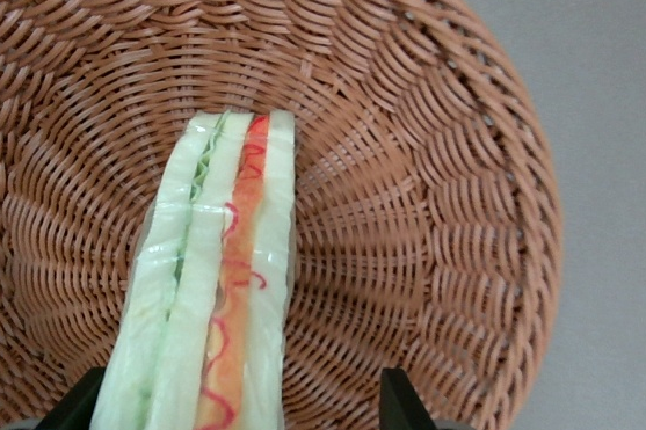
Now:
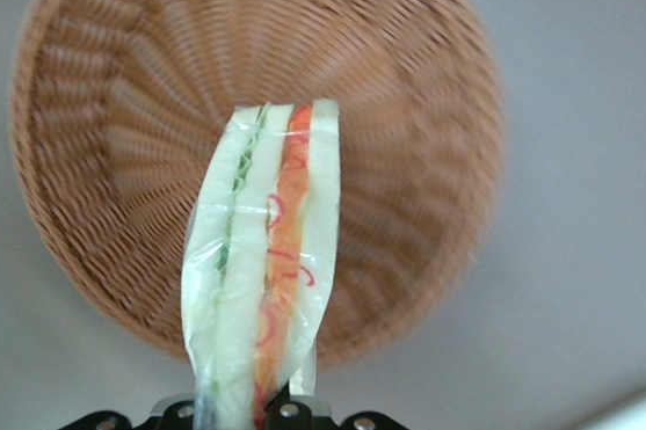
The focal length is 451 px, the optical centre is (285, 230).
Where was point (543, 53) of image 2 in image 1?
[588, 190]
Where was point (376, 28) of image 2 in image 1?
[395, 129]
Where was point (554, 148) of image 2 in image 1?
[589, 304]
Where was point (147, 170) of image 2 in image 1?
[61, 263]
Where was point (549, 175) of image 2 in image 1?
[578, 334]
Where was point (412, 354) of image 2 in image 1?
out of view
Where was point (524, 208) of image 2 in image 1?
[545, 369]
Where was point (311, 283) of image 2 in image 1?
moved
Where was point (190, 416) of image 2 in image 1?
on the gripper
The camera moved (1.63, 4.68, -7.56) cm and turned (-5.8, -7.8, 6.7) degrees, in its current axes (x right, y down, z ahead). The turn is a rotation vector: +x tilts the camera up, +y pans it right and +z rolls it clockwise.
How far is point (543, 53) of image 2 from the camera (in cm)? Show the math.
In image 1: (588, 190)
Lens distortion: small
With the camera's turn undone = (588, 190) rotated by (5.8, 7.8, -6.7) degrees = (683, 92)
Disparity in x = 683 - 543 = 140 px
Pixels from centre = 683 - 285 = 398 px
Depth = (focal length * move right - pixels from centre * move ahead) / disparity = (451 * 1.63 - 398 * (-7.56)) / 140 = (735.13 - (-3008.88)) / 140 = 3744.01 / 140 = 26.7 cm
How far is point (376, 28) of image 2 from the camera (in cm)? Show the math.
In image 1: (395, 129)
Lens distortion: small
With the camera's turn undone = (395, 129) rotated by (5.8, 7.8, -6.7) degrees = (451, 57)
Disparity in x = 451 - 376 = 75 px
Pixels from centre = 451 - 285 = 166 px
Depth = (focal length * move right - pixels from centre * move ahead) / disparity = (451 * 1.63 - 166 * (-7.56)) / 75 = (735.13 - (-1254.96)) / 75 = 1990.09 / 75 = 26.5 cm
